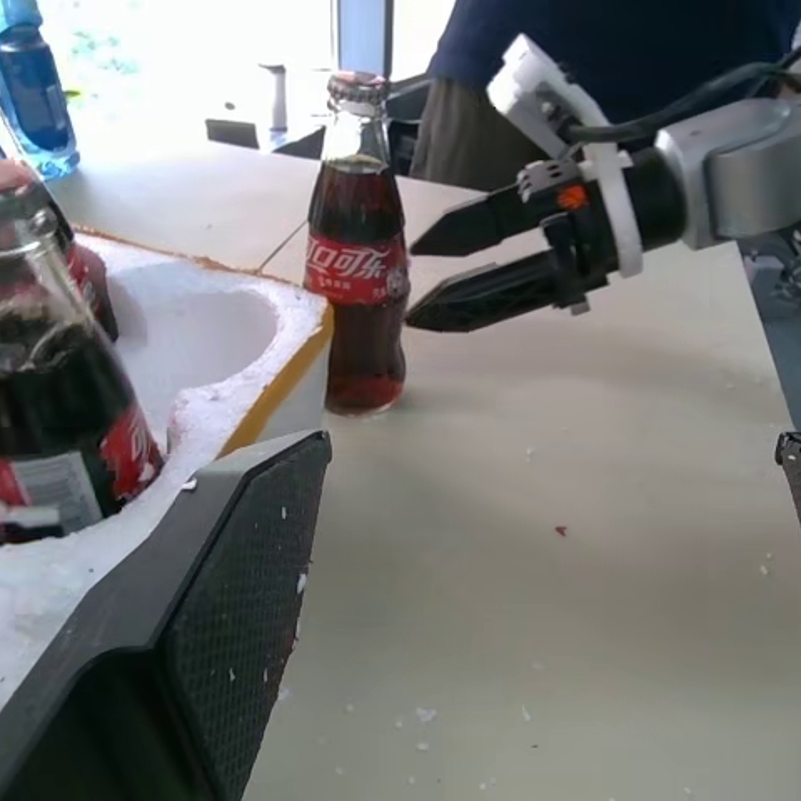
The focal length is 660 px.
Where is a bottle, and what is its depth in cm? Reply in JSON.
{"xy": [356, 251], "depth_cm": 31.9}
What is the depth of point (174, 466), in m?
0.205
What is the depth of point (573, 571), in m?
0.310
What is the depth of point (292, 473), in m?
0.086
